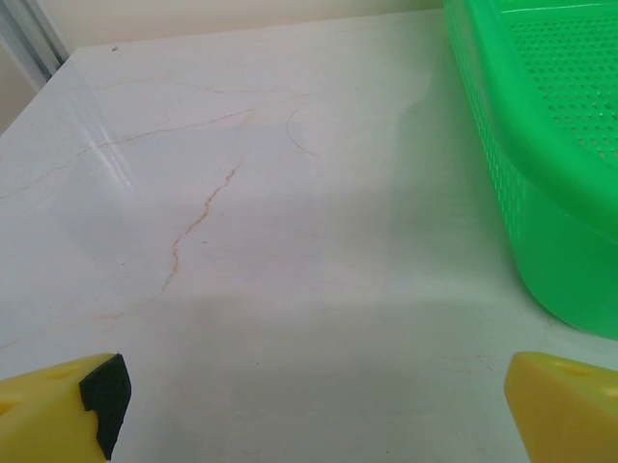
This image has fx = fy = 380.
### I'm trying to tell which is farther from the camera, the surface at (292, 428) or the surface at (206, 356). Return JSON.
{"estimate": "surface at (206, 356)"}

### How far is the green basket at (541, 222) from where the picture was taken in mm? Return JSON.
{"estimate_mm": 125}

### Assess if the surface at (127, 252) is at a larger distance from the camera than the surface at (382, 298). Return JSON.
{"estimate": true}

### What's the distance to the surface at (74, 110) from the camera position in mm? Return JSON.
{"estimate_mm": 322}

### Less than 97 mm from the camera: is that where the surface at (349, 158) is? Return JSON.
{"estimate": false}

### Depth to the surface at (538, 409), please. Give it in mm. Return JSON.
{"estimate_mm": 82}

### How much is the distance from the surface at (74, 110) to the surface at (538, 409) in mm? Return JSON.
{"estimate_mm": 375}

